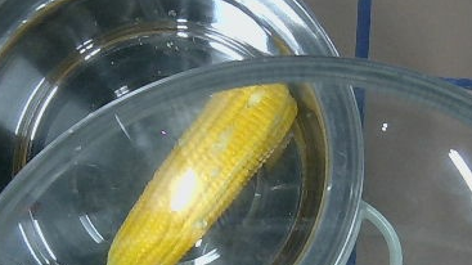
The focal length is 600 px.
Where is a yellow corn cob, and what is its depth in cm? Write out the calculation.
Location: (243, 124)
Edge pixels: (157, 169), (217, 219)
Size in pixels = √((217 - 157)² + (219 - 169)²) = 78 px
True size ≈ 4.8 cm
Depth = focal length × true size / size in pixels = 600 × 4.8 / 78 = 36.9 cm
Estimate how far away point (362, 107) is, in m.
0.453
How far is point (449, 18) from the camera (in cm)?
45.5
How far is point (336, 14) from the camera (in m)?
0.456
